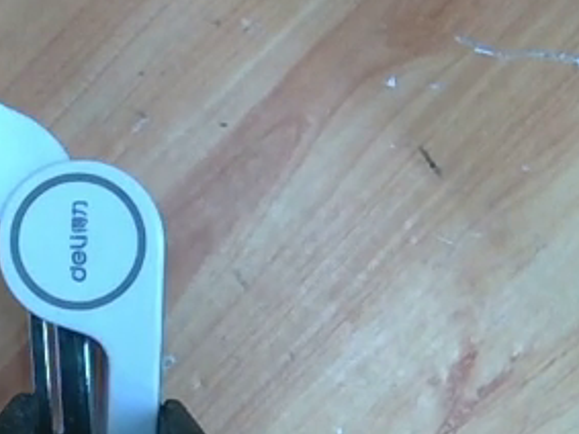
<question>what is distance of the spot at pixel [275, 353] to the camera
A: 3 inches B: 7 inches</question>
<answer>B</answer>
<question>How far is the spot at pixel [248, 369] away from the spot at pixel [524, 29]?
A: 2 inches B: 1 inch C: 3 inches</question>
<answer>C</answer>
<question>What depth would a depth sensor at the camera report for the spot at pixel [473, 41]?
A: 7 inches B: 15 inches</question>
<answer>A</answer>
